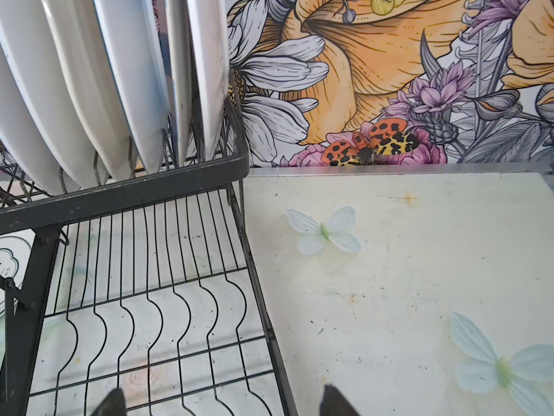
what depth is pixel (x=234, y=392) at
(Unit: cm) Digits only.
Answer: 32.2
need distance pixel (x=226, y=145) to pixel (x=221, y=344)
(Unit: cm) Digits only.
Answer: 23.9
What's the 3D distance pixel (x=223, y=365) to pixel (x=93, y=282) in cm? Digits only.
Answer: 21.3
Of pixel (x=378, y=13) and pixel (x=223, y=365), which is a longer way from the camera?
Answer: pixel (x=378, y=13)
